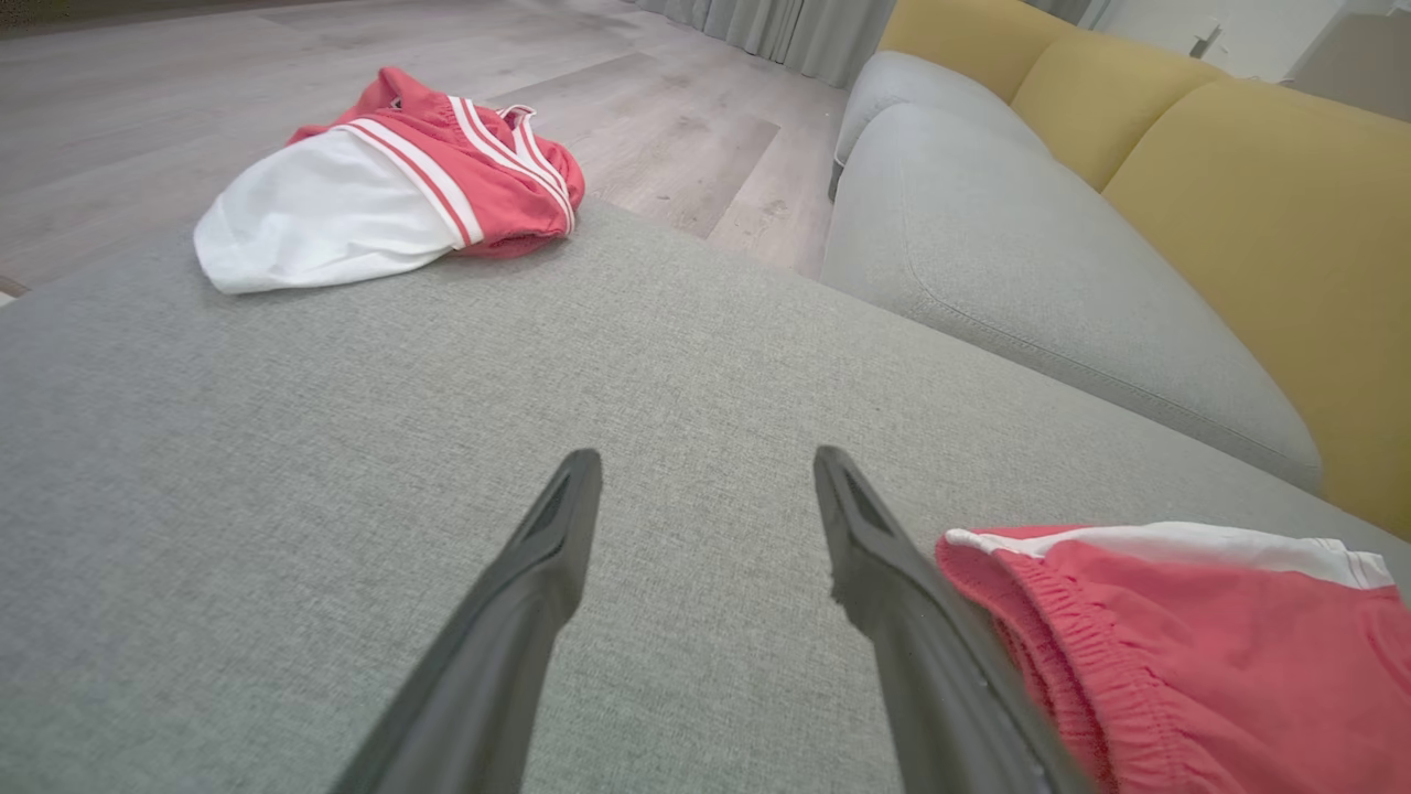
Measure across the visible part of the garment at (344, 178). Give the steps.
Physical span ~ 19.8 cm
Endpoints: (216, 199), (559, 144)
Apparent span = sqrt((559 - 216)**2 + (199 - 144)**2) = 347 px
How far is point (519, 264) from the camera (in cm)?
29.9
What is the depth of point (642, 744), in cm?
15.2
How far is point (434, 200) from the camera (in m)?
0.271
